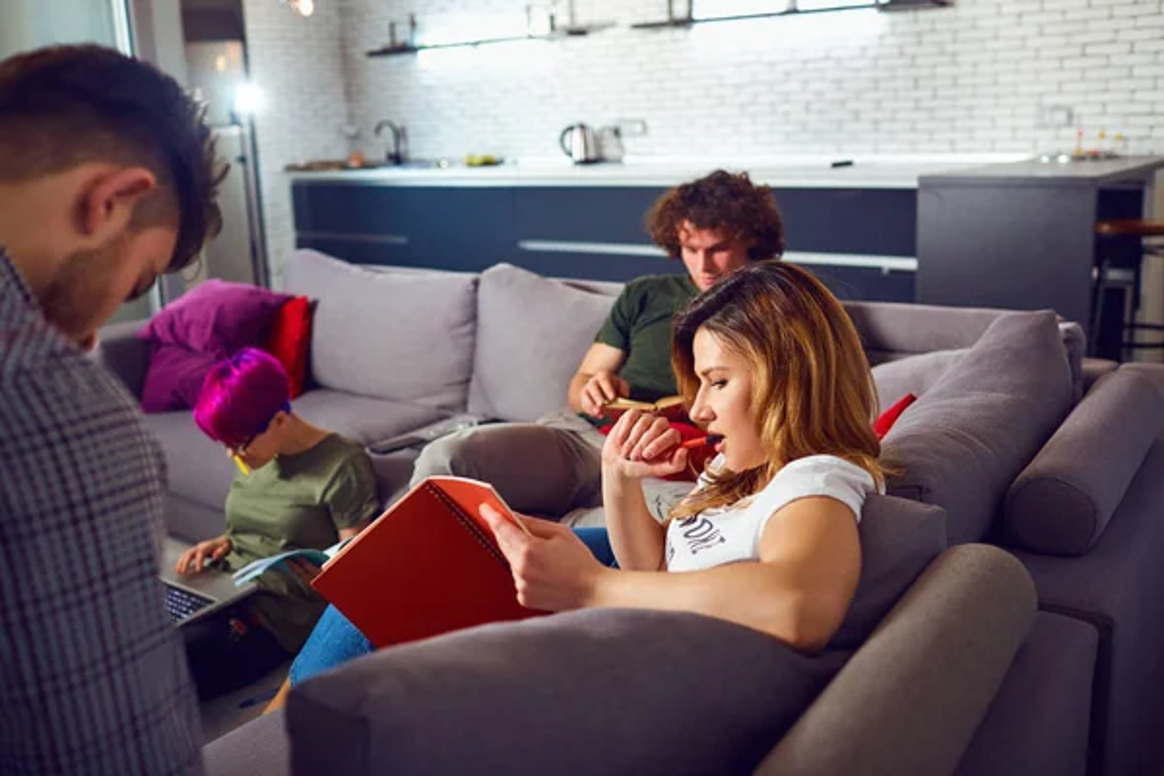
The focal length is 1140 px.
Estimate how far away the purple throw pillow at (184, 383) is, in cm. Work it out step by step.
Opposite edges: (149, 359), (221, 359)
Real size ~ 24.9 cm
Size in pixels = 221 - 149 = 72 px
Depth = focal length * real size / size in pixels = 1140 * 24.9 / 72 = 394.2 cm
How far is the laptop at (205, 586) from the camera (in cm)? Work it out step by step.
Opposite edges: (165, 541), (254, 592)
Real size ~ 21.8 cm
Size in pixels = sqrt((254 - 165)**2 + (592 - 541)**2) = 103 px
Depth = focal length * real size / size in pixels = 1140 * 21.8 / 103 = 241.3 cm
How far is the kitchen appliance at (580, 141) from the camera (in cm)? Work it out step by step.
Opposite edges: (558, 143), (598, 143)
Real size ~ 24.1 cm
Size in pixels = 598 - 558 = 40 px
Depth = focal length * real size / size in pixels = 1140 * 24.1 / 40 = 686.9 cm
